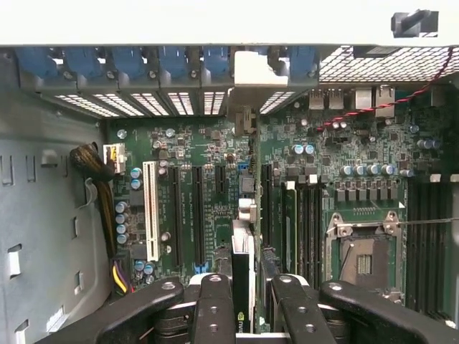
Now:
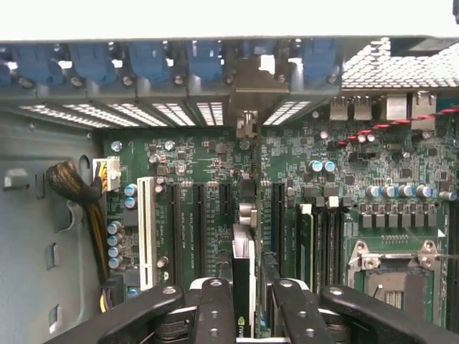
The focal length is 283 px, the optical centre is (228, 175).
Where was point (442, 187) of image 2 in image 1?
[402, 166]
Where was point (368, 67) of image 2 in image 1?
[339, 64]
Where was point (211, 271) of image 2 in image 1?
[209, 243]
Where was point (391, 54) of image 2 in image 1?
[354, 56]
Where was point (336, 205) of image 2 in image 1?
[315, 182]
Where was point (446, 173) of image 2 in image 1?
[405, 154]
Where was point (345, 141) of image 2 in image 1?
[322, 127]
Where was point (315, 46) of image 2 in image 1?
[299, 48]
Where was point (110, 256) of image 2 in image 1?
[118, 233]
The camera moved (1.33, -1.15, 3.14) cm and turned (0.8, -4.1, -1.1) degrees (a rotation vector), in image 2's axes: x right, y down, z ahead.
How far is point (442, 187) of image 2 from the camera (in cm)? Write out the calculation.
Match in image 1: (402, 166)
Lens distortion: small
Without the rotation = (402, 166) rotated by (-0.8, 4.1, 1.1) degrees = (431, 173)
Disparity in y = 173 - 187 = -14 px
Pixels from centre = 173 - 175 = -2 px
Depth = (focal length * move down - pixels from centre * move ahead) / disparity = (283 * (-1.15) - (-2) * 3.14) / (-14) = (-325.45 - (-6.28)) / (-14) = -319.17 / (-14) = 22.8 cm
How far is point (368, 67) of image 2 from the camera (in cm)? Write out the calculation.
Match in image 1: (339, 64)
Lens distortion: small
Without the rotation = (339, 64) rotated by (-0.8, 4.1, 1.1) degrees = (365, 68)
Disparity in x = 365 - 368 = -3 px, too small to triangulate
Depth by eye ≈ 14.4 cm
